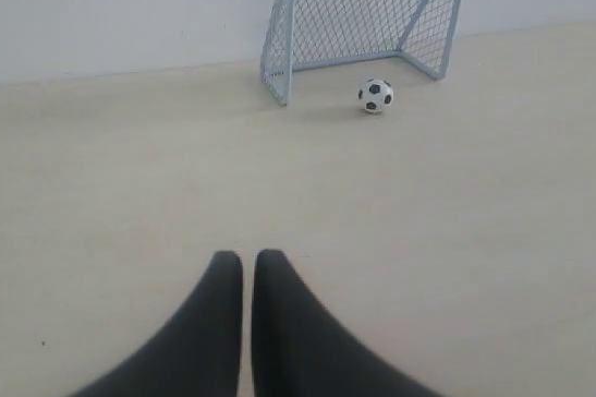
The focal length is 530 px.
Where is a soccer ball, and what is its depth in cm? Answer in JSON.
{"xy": [376, 93], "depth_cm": 56.3}
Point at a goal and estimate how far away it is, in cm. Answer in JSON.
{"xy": [325, 24], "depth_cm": 65.1}
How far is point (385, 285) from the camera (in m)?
0.360
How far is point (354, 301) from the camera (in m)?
0.349
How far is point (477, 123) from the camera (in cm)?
53.6
